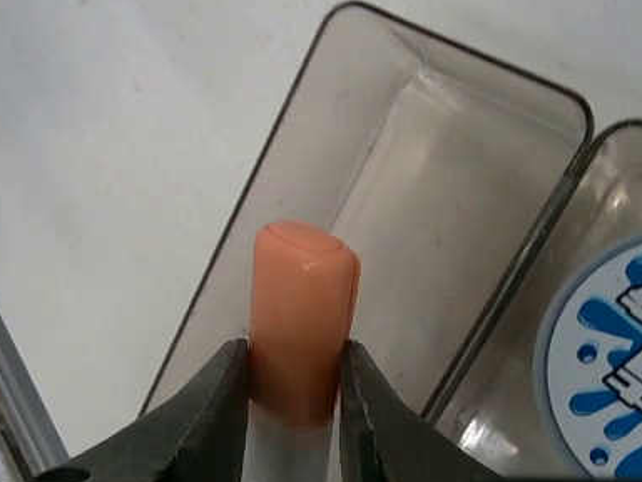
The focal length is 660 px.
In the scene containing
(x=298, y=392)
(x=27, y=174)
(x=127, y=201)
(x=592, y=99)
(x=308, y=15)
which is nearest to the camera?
(x=298, y=392)

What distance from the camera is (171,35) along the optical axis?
0.928 ft

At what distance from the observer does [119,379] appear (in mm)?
290

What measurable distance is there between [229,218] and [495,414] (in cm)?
12.7

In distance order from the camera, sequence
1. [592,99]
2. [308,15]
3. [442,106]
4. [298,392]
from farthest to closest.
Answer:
[308,15] → [442,106] → [592,99] → [298,392]

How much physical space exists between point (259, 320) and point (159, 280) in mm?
157

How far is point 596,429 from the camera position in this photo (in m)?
0.133

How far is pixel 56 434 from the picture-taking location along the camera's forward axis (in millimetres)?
317

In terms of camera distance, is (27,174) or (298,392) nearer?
(298,392)

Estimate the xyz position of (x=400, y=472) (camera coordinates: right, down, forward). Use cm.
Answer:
(0.9, 2.7, 7.6)

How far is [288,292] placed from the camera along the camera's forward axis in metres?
0.128

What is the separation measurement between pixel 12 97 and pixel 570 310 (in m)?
0.294

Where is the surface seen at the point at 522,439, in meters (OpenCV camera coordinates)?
(0.065, 0.064, 0.208)

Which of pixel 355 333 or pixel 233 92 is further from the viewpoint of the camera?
pixel 233 92

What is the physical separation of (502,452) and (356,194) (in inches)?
4.01

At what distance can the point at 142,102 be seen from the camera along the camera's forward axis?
11.38 inches

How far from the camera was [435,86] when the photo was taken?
22.7 cm

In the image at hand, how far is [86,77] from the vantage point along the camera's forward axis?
306 mm

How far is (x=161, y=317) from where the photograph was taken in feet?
0.920

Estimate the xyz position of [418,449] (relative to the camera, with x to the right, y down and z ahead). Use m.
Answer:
(0.013, 0.028, 0.085)

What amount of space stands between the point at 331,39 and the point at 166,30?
0.264 ft

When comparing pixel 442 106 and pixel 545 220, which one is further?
pixel 442 106
